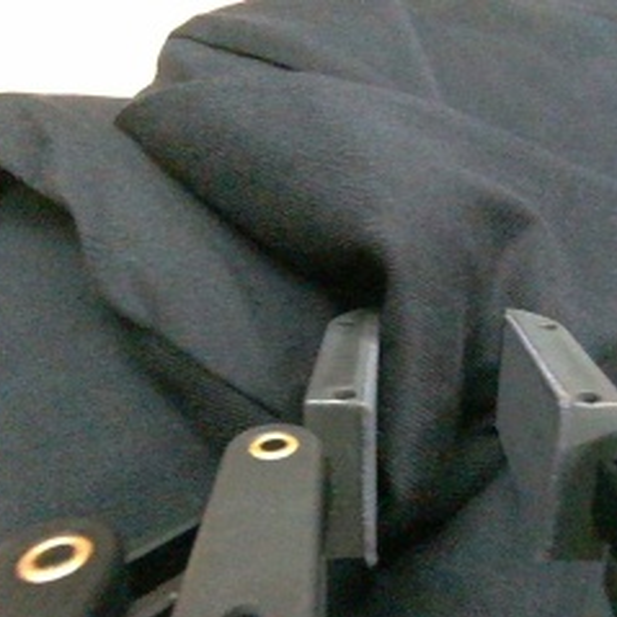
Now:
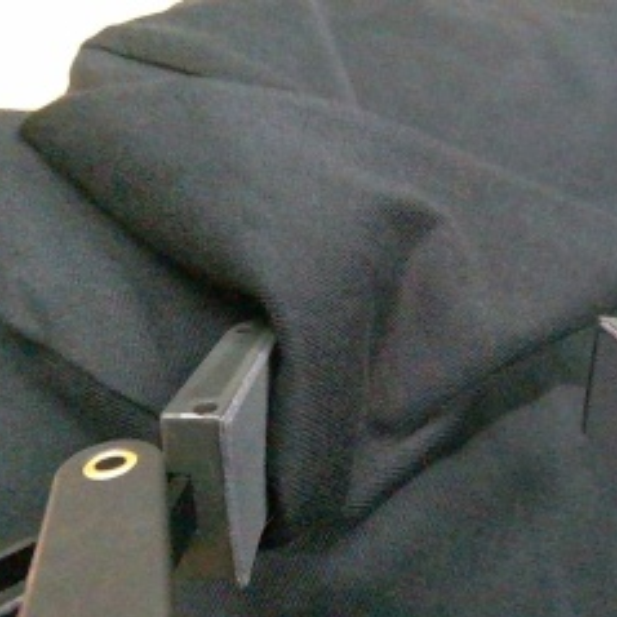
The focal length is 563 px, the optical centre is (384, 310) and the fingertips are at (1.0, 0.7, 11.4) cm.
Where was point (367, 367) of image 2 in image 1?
[460, 363]
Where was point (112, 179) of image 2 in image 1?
[220, 168]
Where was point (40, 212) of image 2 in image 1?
[147, 200]
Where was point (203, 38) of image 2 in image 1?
[293, 30]
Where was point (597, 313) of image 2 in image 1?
out of view
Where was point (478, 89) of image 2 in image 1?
[560, 85]
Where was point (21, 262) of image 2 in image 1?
[132, 246]
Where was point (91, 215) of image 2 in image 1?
[194, 205]
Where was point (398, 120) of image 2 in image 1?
[482, 113]
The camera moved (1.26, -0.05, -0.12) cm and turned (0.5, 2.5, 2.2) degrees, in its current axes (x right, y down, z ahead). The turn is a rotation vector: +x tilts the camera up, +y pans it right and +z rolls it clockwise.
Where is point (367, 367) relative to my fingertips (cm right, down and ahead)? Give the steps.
In image 1: (460, 363)
Lens distortion: small
Without the rotation = (460, 363) rotated by (-0.5, -2.5, -2.2) degrees = (437, 365)
Shift in x = 437 - 367 = 70 px
Pixels from centre = 437 - 384 = 53 px
Depth = (focal length * move right - pixels from centre * move ahead) / shift = (563 * 1.26 - 53 * (-0.12)) / 70 = (709.38 - (-6.36)) / 70 = 715.74 / 70 = 10.2 cm
Right of the camera = (x - centre x) * depth / focal length = (367 - 384) * 10.2 / 563 = -0.3 cm
Down from the camera = (y - centre y) * depth / focal length = (367 - 310) * 10.2 / 563 = 1.0 cm
Offset = (right, down, depth) - fingertips = (-0.3, 1.0, 10.2) - (1.0, 0.7, 11.4) = (-1.3, 0.3, -1.2) cm
Between the fingers? yes
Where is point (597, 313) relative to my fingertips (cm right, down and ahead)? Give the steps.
In image 1: out of view, so can't triangulate
Depth by eye ≈ 11.8 cm
Right of the camera = (x - centre x) * depth / focal length = (597 - 384) * 11.8 / 563 = 4.5 cm
Down from the camera = (y - centre y) * depth / focal length = (313 - 310) * 11.8 / 563 = 0.1 cm
Offset = (right, down, depth) - fingertips = (4.5, 0.1, 11.8) - (1.0, 0.7, 11.4) = (3.5, -0.6, 0.4) cm
Between the fingers? maybe
